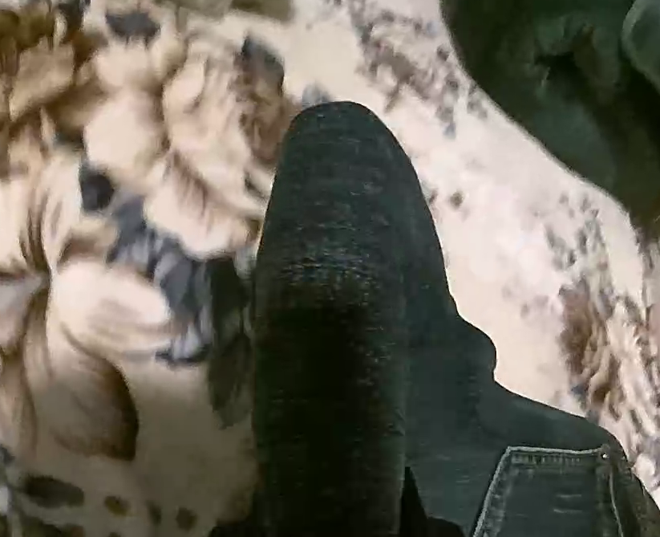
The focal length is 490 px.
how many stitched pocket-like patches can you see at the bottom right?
There is one stitched patch there.
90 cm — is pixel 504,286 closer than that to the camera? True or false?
true
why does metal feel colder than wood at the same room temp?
Metal conducts heat away from your hand faster than wood does.
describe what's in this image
A dark, worn-looking fabric item with a rounded end lies over a pale floral-patterned surface, with another dark green item at the top right.
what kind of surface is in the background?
a cream floral-print surface
